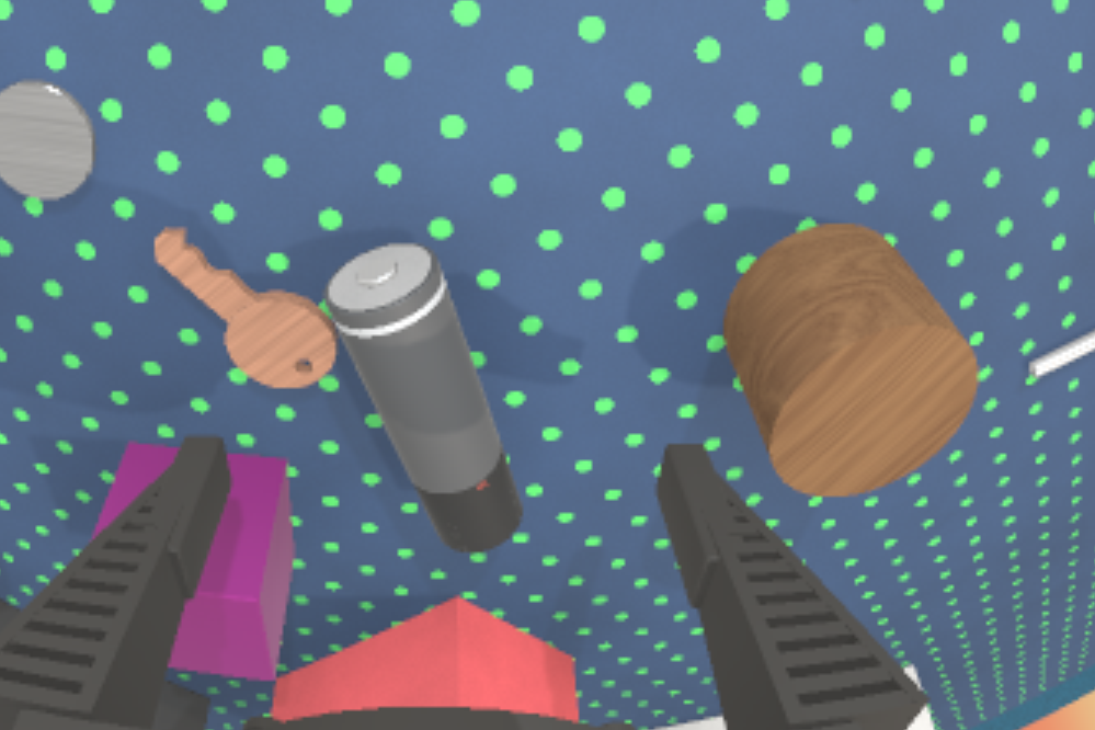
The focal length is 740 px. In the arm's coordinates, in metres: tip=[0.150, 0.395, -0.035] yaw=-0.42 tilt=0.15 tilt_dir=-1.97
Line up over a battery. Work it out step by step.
Battery: pixel (425, 392)
Spot straight below the gripper: (444, 433)
Offset right in the image ≈ -0.004 m
Offset up in the image ≈ 0.010 m
Image right, in the arm's axes = (cos(yaw), sin(yaw)) = (cos(-0.42), sin(-0.42)) = (0.913, -0.408)
Image up, in the arm's axes = (-sin(yaw), cos(yaw)) = (0.408, 0.913)
Move = offset right × image right + offset up × image up = -0.004 × (0.913, -0.408) + 0.010 × (0.408, 0.913) = (0.000, 0.011) m
New position = tip + move = (0.150, 0.395) + (0.000, 0.011) = (0.150, 0.406) m
Distance to move = √(0.000² + 0.011²) = 0.011 m
Lined up already (within 0.02 m)? 0.011 < 0.02, so yes
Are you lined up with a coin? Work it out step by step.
Coin: pixel (41, 139)
Spot straight below the gripper: (444, 433)
Offset right in the image ≈ -0.076 m
Offset up in the image ≈ 0.054 m
Image right, in the arm's axes = (cos(yaw), sin(yaw)) = (cos(-0.42), sin(-0.42)) = (0.913, -0.408)
Image up, in the arm's axes = (-sin(yaw), cos(yaw)) = (0.408, 0.913)
Move = offset right × image right + offset up × image up = -0.076 × (0.913, -0.408) + 0.054 × (0.408, 0.913) = (-0.047, 0.080) m
New position = tip + move = (0.150, 0.395) + (-0.047, 0.080) = (0.103, 0.475) m
Distance to move = √((-0.047)² + 0.080²) = 0.093 m
Lined up (within 0.02 m)? 0.093 ≥ 0.02, so no
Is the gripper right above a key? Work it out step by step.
Key: pixel (254, 317)
Spot straight below the gripper: (444, 433)
Offset right in the image ≈ -0.038 m
Offset up in the image ≈ 0.014 m
Image right, in the arm's axes = (cos(yaw), sin(yaw)) = (cos(-0.42), sin(-0.42)) = (0.913, -0.408)
Image up, in the arm's axes = (-sin(yaw), cos(yaw)) = (0.408, 0.913)
Move = offset right × image right + offset up × image up = -0.038 × (0.913, -0.408) + 0.014 × (0.408, 0.913) = (-0.029, 0.028) m
New position = tip + move = (0.150, 0.395) + (-0.029, 0.028) = (0.121, 0.423) m
Distance to move = √((-0.029)² + 0.028²) = 0.040 m
Lined up (within 0.02 m)? 0.040 ≥ 0.02, so no
